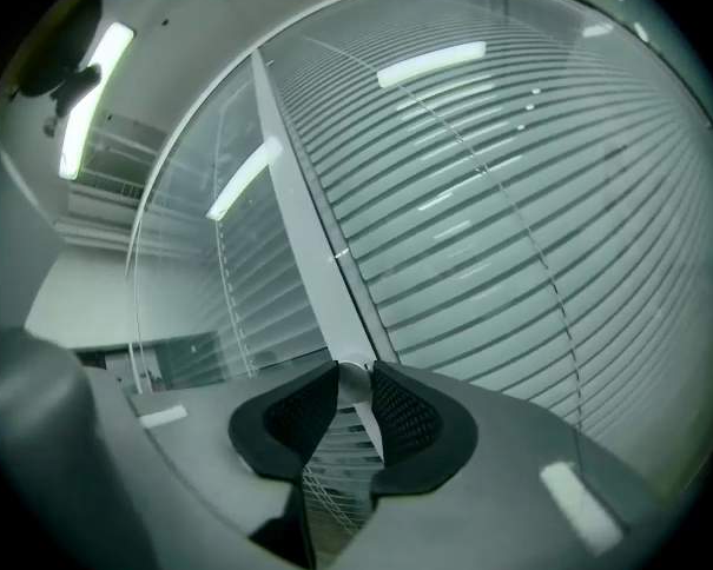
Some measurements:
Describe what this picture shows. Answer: A wide, fisheye view past a gripper's two black fingers shows a small round silver object between them, with glass panels and horizontal blinds behind.
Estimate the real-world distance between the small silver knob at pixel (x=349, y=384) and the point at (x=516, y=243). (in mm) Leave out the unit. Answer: 158
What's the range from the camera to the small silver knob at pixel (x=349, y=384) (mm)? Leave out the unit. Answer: 108
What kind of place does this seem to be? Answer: Indoors, by glass panels with blinds
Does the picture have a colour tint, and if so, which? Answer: Yes, a greenish tint
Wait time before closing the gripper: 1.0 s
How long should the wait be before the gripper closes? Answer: 1.0 s
